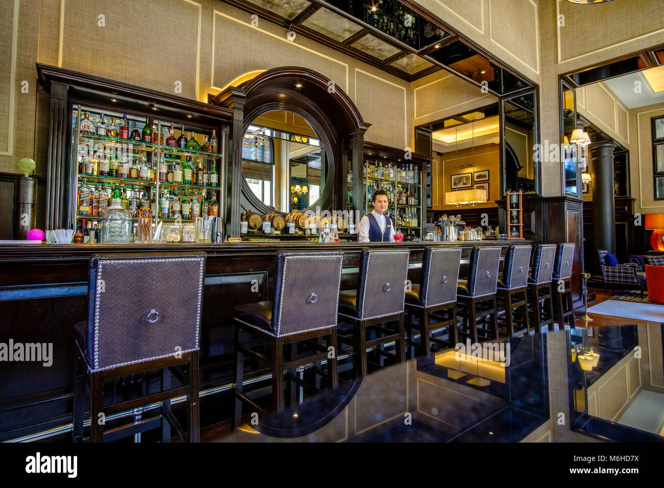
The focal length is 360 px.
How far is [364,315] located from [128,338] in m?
1.21

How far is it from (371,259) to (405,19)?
115 inches

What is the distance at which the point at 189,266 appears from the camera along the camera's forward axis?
1468 mm

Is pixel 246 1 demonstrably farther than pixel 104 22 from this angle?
Yes

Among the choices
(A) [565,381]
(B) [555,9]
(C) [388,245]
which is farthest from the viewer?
(B) [555,9]

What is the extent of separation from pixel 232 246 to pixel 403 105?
5.57 m

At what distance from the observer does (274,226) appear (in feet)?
15.3

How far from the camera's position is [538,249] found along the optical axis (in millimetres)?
3605

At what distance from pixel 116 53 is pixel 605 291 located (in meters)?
8.88

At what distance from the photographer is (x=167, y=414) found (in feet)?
5.63

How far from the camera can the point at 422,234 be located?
618 centimetres

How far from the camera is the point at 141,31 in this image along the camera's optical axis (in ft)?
12.5

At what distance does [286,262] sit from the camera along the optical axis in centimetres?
170

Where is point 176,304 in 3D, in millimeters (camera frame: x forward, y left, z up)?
(1472, 635, -248)

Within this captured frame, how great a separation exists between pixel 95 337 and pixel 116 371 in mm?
160

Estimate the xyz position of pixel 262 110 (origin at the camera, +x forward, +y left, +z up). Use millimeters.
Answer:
(4629, 898, 1727)

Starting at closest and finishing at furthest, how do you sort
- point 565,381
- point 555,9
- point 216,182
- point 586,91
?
point 565,381 < point 216,182 < point 555,9 < point 586,91

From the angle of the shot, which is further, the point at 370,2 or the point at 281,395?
the point at 370,2

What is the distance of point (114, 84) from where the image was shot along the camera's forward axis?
3.16m

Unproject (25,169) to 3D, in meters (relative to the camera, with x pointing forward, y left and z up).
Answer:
(2.39, 2.04, 0.50)

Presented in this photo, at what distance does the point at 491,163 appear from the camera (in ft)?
32.5

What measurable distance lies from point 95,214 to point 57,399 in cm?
209

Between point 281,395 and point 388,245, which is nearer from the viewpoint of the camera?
point 281,395
